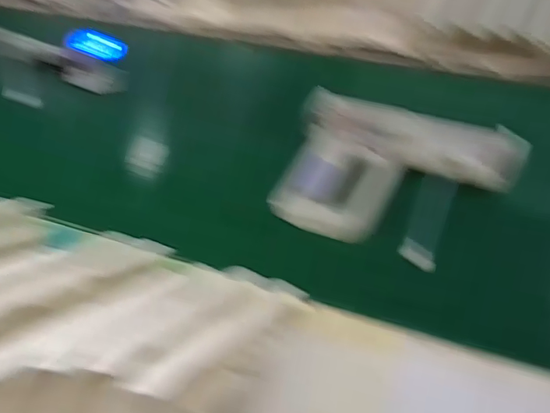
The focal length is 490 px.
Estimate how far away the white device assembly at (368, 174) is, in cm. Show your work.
Edges: (303, 107), (518, 180)
Actual size ≈ 25.0 cm
Size in the image = √((518 − 303)² + (180 − 107)²) = 227 px
Depth = focal length × actual size / size in the image = 490 × 25.0 / 227 = 54.0 cm
